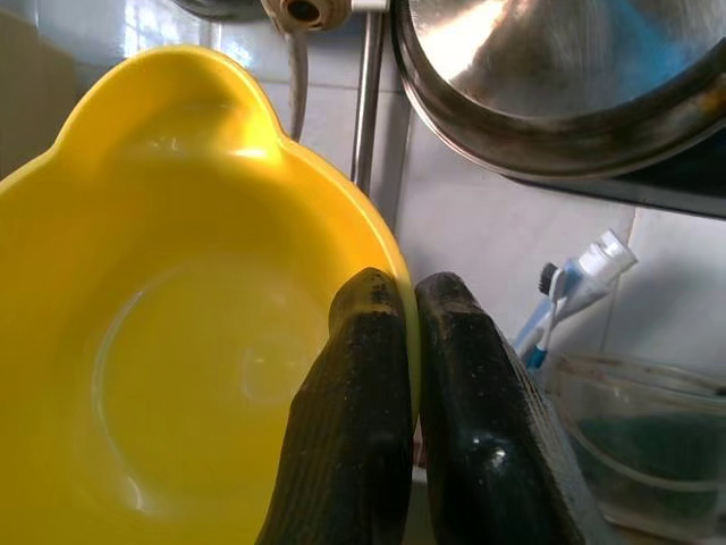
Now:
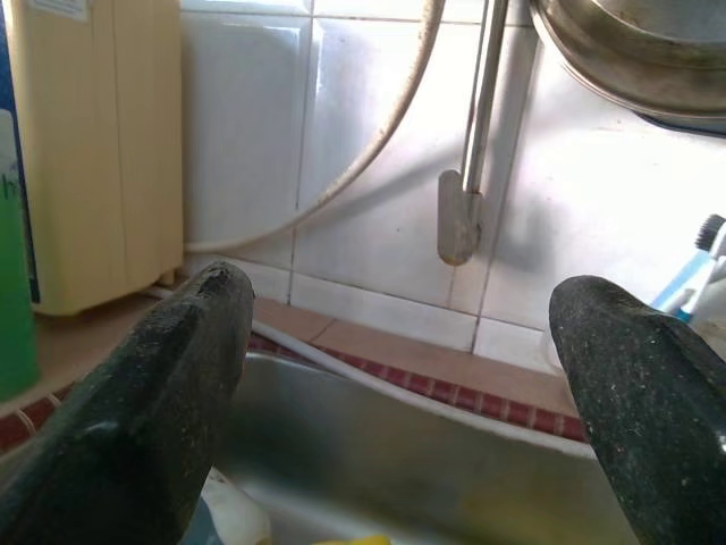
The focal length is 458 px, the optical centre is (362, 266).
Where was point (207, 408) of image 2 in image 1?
on the gripper
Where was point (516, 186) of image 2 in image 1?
[401, 235]
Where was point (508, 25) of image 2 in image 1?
[382, 91]
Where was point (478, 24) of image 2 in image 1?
[355, 88]
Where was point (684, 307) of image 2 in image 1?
[538, 344]
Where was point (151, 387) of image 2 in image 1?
on the gripper
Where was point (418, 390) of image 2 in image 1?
hidden
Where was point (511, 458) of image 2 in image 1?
hidden
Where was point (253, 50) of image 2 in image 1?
hidden
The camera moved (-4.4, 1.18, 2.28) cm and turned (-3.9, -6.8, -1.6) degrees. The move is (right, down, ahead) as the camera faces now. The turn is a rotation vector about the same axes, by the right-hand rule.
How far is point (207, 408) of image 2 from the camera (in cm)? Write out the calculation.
In image 1: it moves with the camera, so can't triangulate
Depth ≈ 7.2 cm
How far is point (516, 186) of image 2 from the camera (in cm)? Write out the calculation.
In image 1: (401, 235)
Lens distortion: small
Corrected for the turn = (401, 235) rotated by (3.9, 6.8, 1.6) degrees = (458, 205)
Parallax in x = 458 − 516 = -58 px
Pixels from centre = 458 − 362 = 96 px
Depth = (focal length × move right − pixels from centre × move ahead) / parallax = (458 × (-4.4) − 96 × 2.28) / (-58) = (-2015.2 − 218.88) / (-58) = -2234.08 / (-58) = 38.5 cm
